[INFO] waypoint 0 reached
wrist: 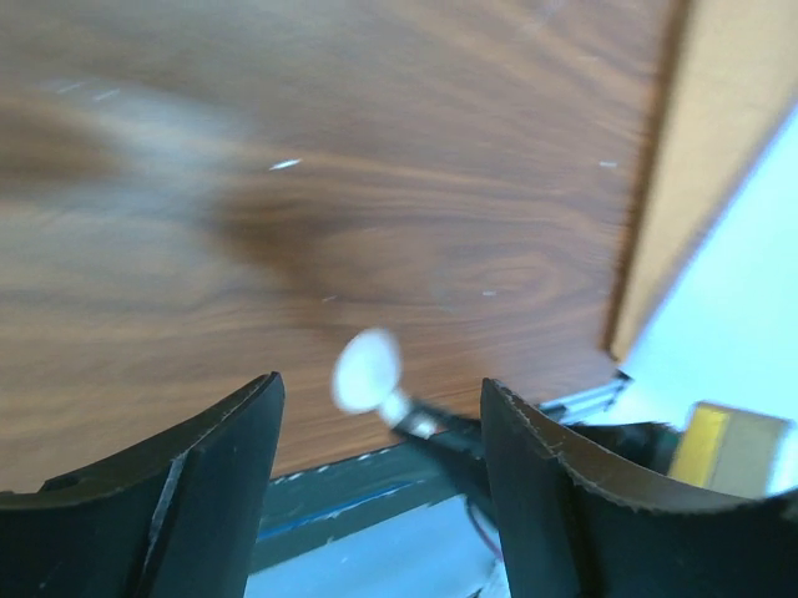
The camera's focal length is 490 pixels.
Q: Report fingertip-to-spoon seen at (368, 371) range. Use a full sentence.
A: Right now, the spoon seen at (368, 371) is 4.6cm from the gripper tips.
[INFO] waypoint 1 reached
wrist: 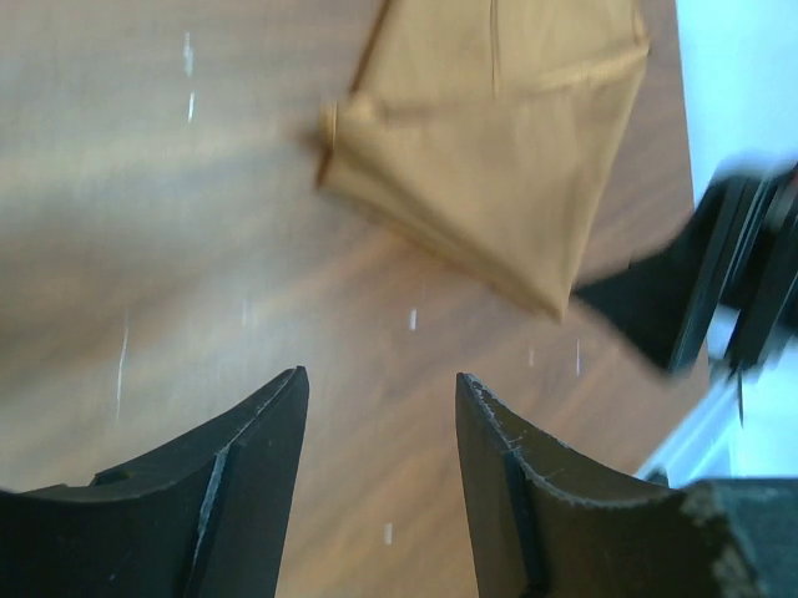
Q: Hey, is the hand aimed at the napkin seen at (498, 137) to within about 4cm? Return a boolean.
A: False
